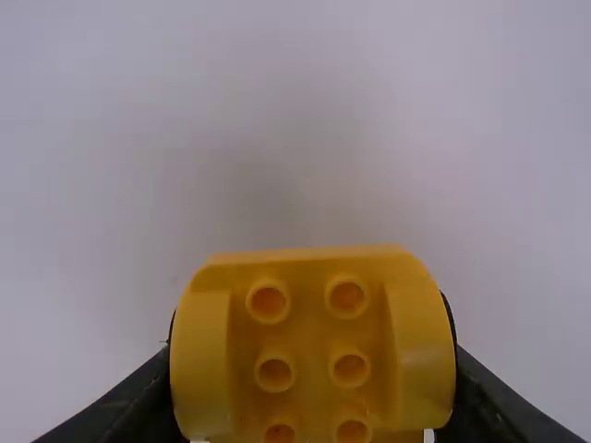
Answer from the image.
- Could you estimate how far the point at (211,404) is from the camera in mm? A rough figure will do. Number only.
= 70
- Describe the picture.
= A close-up shows a yellow-orange toy block with hollow studs between dark gripper parts, in front of a plain, pale, blurry surface.
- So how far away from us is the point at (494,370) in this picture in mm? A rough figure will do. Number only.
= 146
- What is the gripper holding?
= A yellow-orange plastic block
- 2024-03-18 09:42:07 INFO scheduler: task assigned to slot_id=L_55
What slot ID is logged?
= The logged slot ID is L_55.
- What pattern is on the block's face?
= It has two columns of round, hollow studs.
